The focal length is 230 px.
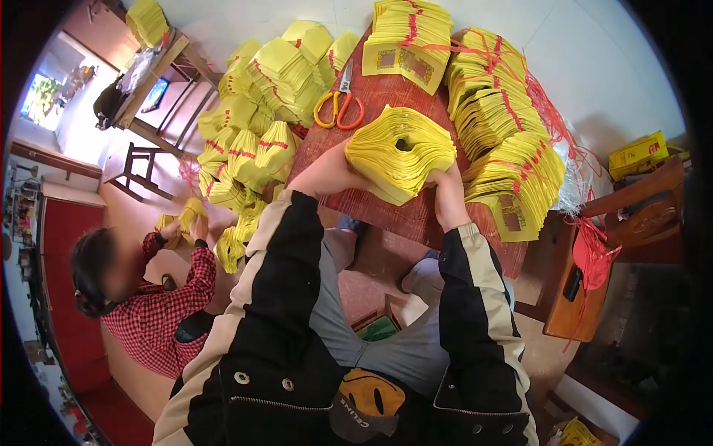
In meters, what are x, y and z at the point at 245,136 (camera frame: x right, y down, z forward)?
(-0.385, -0.327, 0.728)

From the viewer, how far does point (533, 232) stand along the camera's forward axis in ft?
1.094

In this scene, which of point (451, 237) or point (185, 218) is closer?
point (451, 237)

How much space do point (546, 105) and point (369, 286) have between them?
37.46 inches

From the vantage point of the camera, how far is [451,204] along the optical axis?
35.8cm

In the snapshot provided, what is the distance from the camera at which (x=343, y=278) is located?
3.033 ft

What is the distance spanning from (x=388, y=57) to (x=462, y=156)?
303mm

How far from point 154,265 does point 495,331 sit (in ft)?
5.405

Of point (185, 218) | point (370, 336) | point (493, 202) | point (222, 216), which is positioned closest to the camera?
point (493, 202)

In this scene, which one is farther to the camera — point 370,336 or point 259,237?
point 370,336

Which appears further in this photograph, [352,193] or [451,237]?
[352,193]

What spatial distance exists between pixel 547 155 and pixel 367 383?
575mm

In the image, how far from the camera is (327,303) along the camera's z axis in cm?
42.4

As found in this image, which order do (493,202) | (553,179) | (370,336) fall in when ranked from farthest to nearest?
(370,336)
(493,202)
(553,179)

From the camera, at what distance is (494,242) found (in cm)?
45.7

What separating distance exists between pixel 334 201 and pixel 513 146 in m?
0.391

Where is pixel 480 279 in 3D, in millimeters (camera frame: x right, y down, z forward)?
(206, 85, 310)

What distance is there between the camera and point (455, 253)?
350 mm

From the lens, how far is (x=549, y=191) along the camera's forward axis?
326 millimetres

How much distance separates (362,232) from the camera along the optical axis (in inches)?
35.89

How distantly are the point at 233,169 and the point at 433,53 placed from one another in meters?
0.715

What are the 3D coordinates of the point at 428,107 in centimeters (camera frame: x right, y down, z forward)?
(19.4, -28.9, 48.4)

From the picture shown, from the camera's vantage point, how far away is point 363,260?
3.082 feet
